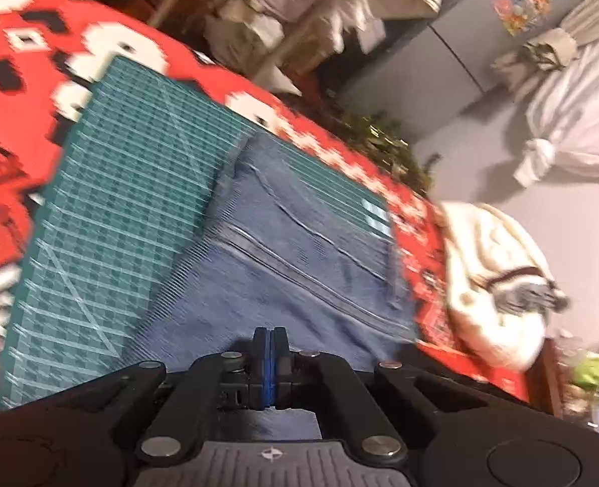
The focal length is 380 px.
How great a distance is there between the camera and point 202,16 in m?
1.253

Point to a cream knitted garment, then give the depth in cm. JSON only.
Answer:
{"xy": [494, 282], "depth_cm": 38.0}

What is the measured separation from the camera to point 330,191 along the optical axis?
31.6 cm

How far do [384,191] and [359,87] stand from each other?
1.324 meters

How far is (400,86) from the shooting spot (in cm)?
153.7

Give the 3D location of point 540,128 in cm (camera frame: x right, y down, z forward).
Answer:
(100.4, -47.7, 126.2)

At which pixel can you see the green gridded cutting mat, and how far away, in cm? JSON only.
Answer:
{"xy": [123, 222], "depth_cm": 16.7}

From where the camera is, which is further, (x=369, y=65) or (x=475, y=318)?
(x=369, y=65)

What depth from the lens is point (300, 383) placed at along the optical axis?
9.8 cm

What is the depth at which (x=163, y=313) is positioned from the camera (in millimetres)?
142

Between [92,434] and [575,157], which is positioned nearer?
[92,434]

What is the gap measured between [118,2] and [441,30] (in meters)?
1.243

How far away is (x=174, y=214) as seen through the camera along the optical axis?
0.631 ft

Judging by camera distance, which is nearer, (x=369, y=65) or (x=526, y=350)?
(x=526, y=350)

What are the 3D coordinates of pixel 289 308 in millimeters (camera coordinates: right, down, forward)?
(-5, 32, 184)

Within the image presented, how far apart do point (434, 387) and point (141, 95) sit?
23.0cm

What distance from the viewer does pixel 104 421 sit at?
0.058 metres

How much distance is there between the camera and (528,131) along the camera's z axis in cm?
138.1

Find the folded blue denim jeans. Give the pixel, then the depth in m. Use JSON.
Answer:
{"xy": [298, 262], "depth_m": 0.204}

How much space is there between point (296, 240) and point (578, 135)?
145.6cm
